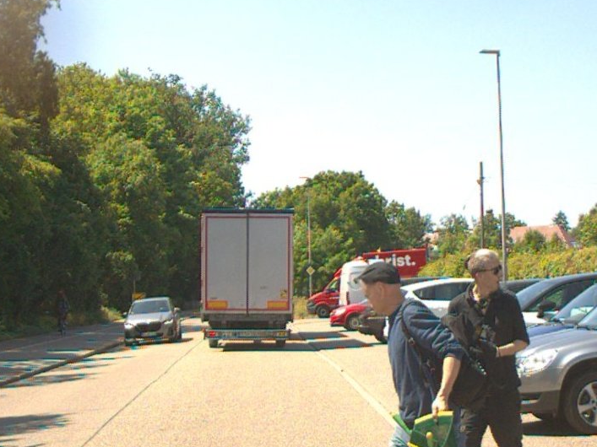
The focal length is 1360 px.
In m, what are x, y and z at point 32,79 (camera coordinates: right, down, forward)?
(-12.29, -6.32, 63.10)

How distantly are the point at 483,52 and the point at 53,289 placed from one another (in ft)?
109

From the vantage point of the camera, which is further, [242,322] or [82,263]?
[82,263]

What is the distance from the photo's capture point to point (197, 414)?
17508mm

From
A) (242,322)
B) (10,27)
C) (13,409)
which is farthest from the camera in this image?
(10,27)

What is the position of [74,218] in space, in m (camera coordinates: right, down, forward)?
(-11.02, -0.22, 66.90)

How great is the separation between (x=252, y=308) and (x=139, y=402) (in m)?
17.7

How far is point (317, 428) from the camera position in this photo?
16.0 meters

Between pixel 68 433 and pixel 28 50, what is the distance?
50.7 metres

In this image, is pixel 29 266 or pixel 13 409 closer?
pixel 13 409

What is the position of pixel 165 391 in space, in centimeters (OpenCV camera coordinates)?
(-211, 255, 2157)

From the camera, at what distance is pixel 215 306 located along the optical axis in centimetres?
3720

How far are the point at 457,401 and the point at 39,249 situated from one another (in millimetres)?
60808

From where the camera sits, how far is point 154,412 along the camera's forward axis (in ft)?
58.9

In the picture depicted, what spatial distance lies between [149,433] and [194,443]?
1142 millimetres

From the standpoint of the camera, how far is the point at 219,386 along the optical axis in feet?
73.7

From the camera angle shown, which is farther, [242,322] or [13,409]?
[242,322]

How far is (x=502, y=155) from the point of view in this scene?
4308 cm

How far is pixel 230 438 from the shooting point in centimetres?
1472

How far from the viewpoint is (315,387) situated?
2214 cm

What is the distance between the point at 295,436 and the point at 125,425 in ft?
8.13

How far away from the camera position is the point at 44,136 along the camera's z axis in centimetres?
7094

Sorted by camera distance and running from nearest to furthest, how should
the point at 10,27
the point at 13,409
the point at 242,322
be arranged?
the point at 13,409 < the point at 242,322 < the point at 10,27
